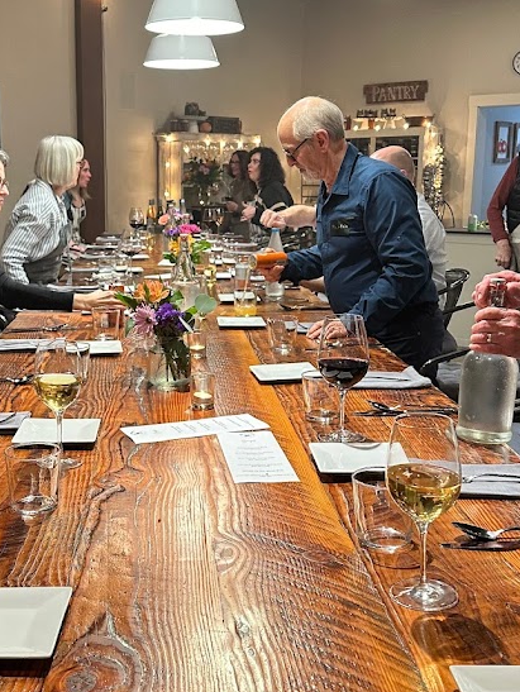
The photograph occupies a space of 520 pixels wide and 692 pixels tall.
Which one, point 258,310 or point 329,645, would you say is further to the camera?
point 258,310

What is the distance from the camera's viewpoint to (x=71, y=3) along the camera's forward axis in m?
8.74

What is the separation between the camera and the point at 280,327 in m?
2.95

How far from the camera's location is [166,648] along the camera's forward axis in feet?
3.64

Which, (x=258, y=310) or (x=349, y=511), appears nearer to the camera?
(x=349, y=511)

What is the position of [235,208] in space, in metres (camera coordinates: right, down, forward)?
(-0.25, -1.42, 9.48)

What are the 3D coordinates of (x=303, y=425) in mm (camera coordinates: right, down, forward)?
(94, 177, 2063)

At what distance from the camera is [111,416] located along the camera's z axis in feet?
6.95

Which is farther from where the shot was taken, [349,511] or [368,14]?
[368,14]

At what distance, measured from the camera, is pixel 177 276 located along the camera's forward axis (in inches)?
149

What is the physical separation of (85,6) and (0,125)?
154cm

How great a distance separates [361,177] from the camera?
3.61 meters

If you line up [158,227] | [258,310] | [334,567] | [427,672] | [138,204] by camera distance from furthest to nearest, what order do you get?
[138,204]
[158,227]
[258,310]
[334,567]
[427,672]

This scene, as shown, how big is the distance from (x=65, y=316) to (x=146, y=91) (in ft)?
21.4

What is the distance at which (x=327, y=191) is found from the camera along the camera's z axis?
384cm

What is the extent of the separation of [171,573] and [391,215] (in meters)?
2.42

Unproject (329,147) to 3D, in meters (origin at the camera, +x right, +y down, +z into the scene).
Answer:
(0.27, -0.79, 3.68)

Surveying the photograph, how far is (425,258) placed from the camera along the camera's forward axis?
3519mm

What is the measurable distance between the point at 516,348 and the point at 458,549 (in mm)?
666

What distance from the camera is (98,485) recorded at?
65.3 inches

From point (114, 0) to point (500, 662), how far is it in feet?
30.1

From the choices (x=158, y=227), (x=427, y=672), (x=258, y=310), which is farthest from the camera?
(x=158, y=227)

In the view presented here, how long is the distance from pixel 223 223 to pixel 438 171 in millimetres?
2595
